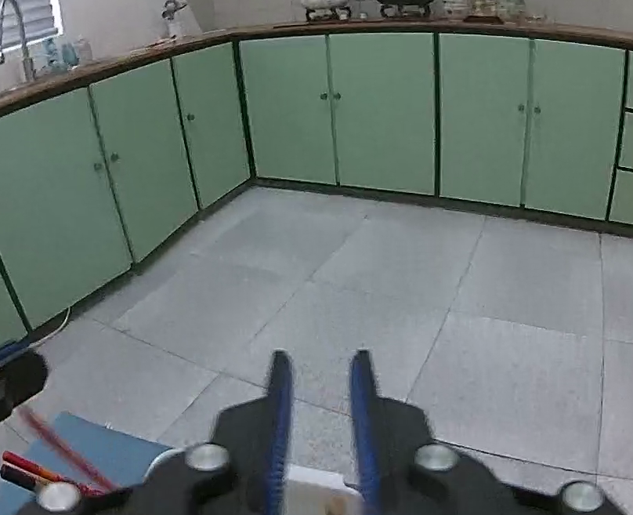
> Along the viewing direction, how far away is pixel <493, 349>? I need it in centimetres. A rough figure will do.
122 centimetres
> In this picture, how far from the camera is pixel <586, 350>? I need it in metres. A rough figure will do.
1.16 metres
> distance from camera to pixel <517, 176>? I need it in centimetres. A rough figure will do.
175 centimetres
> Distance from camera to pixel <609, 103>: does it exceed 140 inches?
no
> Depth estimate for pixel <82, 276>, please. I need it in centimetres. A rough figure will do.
150 centimetres
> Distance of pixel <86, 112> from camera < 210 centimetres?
yes
